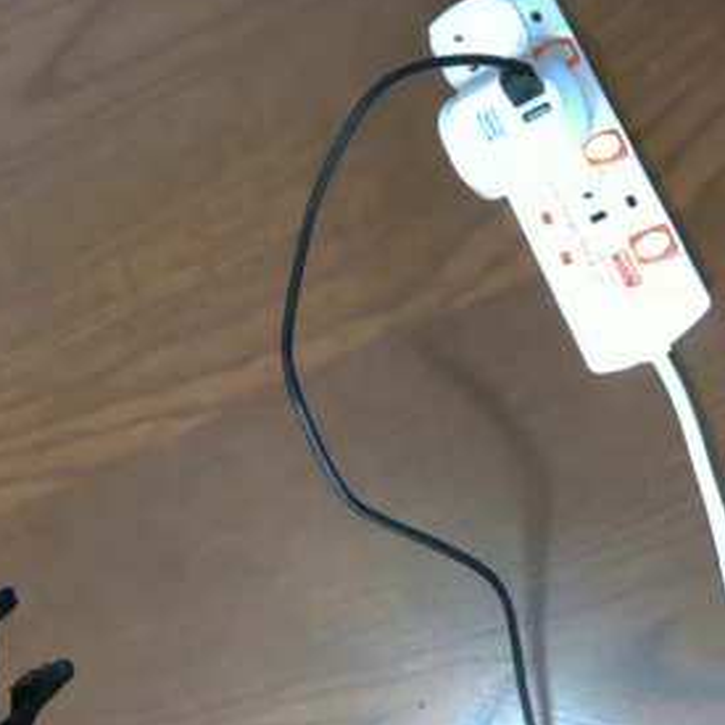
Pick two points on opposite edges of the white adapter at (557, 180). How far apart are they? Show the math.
True span ≈ 20.8 cm
Edge pixels: (463, 0), (651, 360)
Span in pixels = √((651 − 463)² + (360 − 0)²) = 406 px
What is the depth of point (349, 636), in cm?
45.5
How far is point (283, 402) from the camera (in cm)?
48.2
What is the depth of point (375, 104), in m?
0.49
